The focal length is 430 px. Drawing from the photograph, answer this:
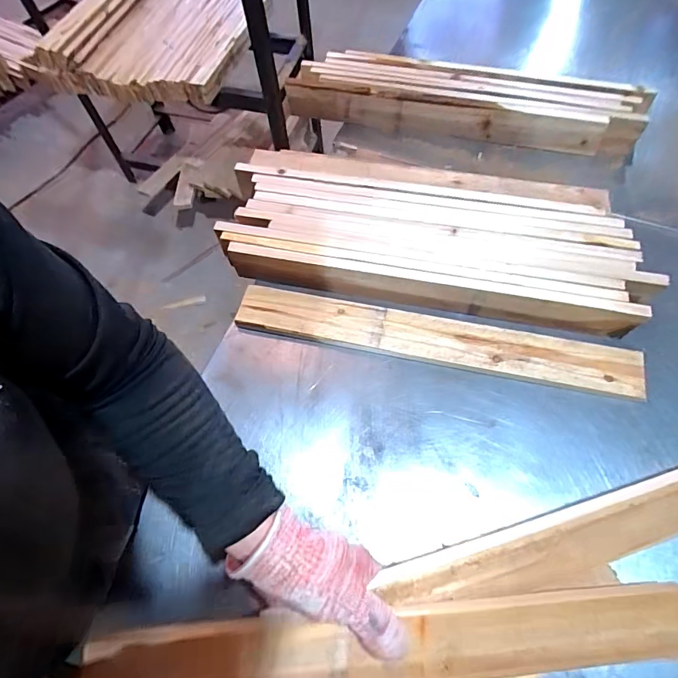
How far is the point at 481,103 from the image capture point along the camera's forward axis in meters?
0.66

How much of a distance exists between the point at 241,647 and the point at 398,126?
73.3 centimetres

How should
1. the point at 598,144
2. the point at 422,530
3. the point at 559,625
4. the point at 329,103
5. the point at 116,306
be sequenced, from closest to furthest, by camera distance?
the point at 116,306, the point at 559,625, the point at 422,530, the point at 598,144, the point at 329,103

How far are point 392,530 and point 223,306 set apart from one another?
116.9 cm

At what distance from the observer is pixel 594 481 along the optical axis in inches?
18.22

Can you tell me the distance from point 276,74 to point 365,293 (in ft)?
3.65

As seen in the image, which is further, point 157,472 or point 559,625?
point 559,625

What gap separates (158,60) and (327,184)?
3.361 ft

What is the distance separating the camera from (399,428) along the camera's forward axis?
1.634 ft

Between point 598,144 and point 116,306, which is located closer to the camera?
point 116,306

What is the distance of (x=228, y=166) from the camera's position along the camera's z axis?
1632mm

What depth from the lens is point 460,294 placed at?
520mm

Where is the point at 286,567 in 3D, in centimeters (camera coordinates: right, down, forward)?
(-3.8, 16.7, 31.4)

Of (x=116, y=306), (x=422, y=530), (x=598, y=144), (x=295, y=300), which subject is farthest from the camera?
(x=598, y=144)

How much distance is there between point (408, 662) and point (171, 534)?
26.3 cm

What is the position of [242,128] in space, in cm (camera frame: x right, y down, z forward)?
(-38.6, -83.8, 171.5)

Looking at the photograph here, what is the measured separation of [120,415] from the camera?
1.009 ft

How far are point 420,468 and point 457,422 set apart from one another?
70mm

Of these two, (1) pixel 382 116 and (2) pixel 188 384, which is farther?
(1) pixel 382 116

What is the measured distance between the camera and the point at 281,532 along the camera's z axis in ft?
1.05

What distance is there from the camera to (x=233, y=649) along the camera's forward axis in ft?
1.02

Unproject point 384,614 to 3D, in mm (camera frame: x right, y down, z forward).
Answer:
(34, 204, 320)

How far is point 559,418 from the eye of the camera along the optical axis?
1.634 ft
